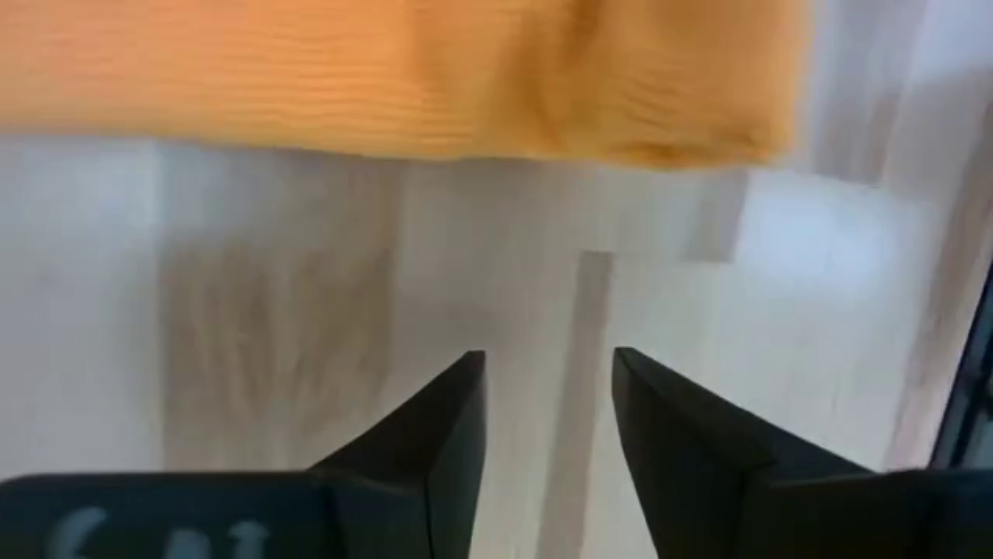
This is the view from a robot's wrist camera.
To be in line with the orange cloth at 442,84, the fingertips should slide 2.1 cm left.
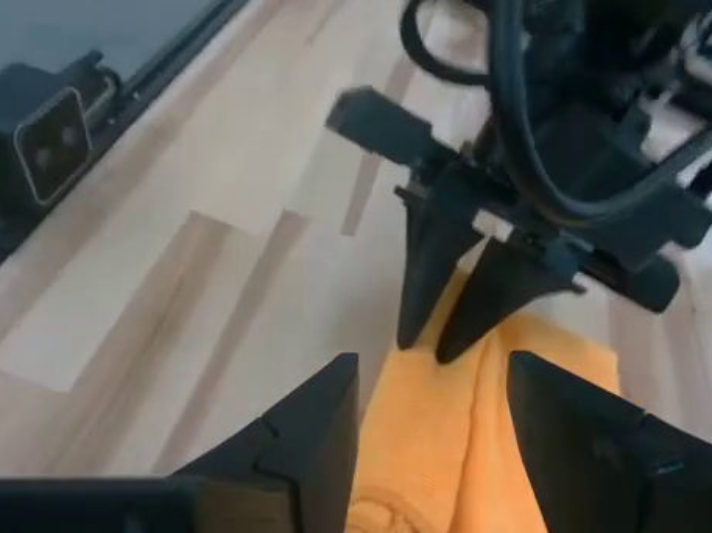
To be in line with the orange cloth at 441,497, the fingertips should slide 1.4 cm right.
